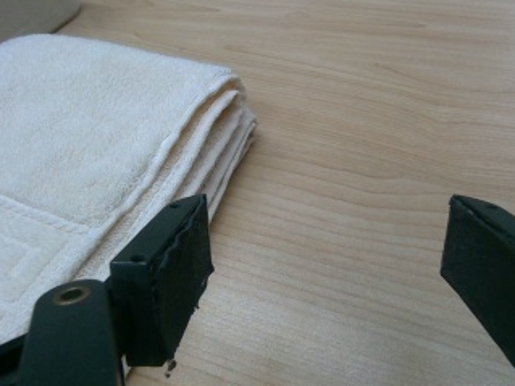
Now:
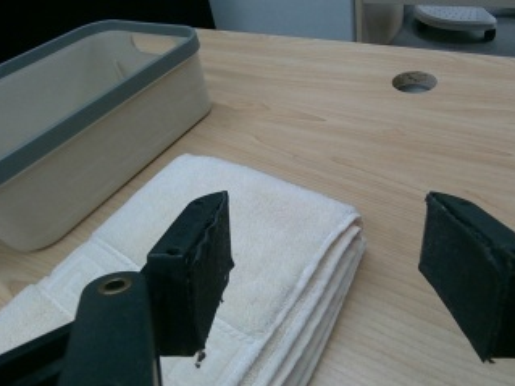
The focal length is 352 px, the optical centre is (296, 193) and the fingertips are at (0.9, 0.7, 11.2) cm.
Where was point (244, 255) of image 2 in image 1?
[85, 135]
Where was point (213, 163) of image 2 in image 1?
[52, 38]
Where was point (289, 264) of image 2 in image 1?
[144, 139]
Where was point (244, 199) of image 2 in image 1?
[89, 72]
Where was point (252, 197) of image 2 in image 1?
[100, 69]
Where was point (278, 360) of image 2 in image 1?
[125, 248]
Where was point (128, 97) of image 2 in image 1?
out of view
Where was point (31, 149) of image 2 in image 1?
out of view
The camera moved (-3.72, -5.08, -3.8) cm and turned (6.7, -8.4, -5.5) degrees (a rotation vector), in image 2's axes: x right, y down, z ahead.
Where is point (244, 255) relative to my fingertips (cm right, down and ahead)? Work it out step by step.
In image 1: (85, 135)
Lens distortion: small
Without the rotation = (85, 135) rotated by (-6.7, 8.4, 5.5) degrees = (156, 163)
Shift in y = 163 − 255 = -92 px
Pixels from centre = 163 − 193 = -30 px
Depth = (focal length × move down − pixels from centre × move ahead) ÷ shift = (352 × (-5.08) − (-30) × (-3.8)) ÷ (-92) = (-1788.16 − 114) ÷ (-92) = -1902.16 ÷ (-92) = 20.7 cm
Right of the camera = (x − centre x) × depth ÷ focal length = (244 − 296) × 20.7 ÷ 352 = -3.1 cm
Down from the camera = (y − centre y) × depth ÷ focal length = (255 − 193) × 20.7 ÷ 352 = 3.6 cm
From the fingertips = (right, down, depth) − fingertips = (-3.1, 3.6, 20.7) − (0.9, 0.7, 11.2) = (-4.0, 2.9, 9.5) cm
Is that point where the fingertips would close? no
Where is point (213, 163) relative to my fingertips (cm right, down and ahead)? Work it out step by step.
In image 1: (52, 38)
Lens distortion: small
Without the rotation = (52, 38) rotated by (-6.7, 8.4, 5.5) degrees = (142, 78)
Shift in y = 78 − 163 = -85 px
Pixels from centre = 78 − 193 = -115 px
Depth = (focal length × move down − pixels from centre × move ahead) ÷ shift = (352 × (-5.08) − (-115) × (-3.8)) ÷ (-85) = (-1788.16 − 437) ÷ (-85) = -2225.16 ÷ (-85) = 26.2 cm
Right of the camera = (x − centre x) × depth ÷ focal length = (213 − 296) × 26.2 ÷ 352 = -6.2 cm
Down from the camera = (y − centre y) × depth ÷ focal length = (163 − 193) × 26.2 ÷ 352 = -2.2 cm
From the fingertips = (right, down, depth) − fingertips = (-6.2, -2.2, 26.2) − (0.9, 0.7, 11.2) = (-7.1, -2.9, 15.0) cm
Is that point where the fingertips would close? no
